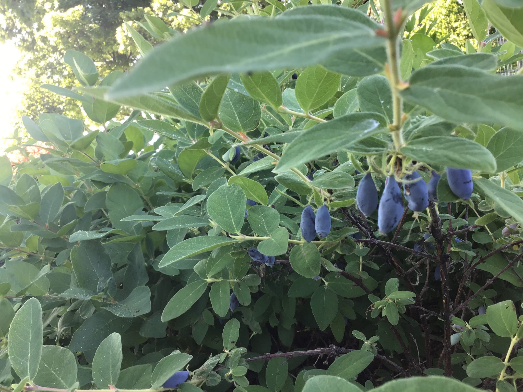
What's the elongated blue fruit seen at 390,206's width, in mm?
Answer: 9 millimeters
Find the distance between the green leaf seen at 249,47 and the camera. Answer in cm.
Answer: 8.9 centimeters
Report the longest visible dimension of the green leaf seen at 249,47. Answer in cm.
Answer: 5.8 centimeters
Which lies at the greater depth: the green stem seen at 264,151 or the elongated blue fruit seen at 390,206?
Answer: the green stem
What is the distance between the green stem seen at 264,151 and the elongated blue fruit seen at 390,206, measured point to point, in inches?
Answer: 2.5 inches
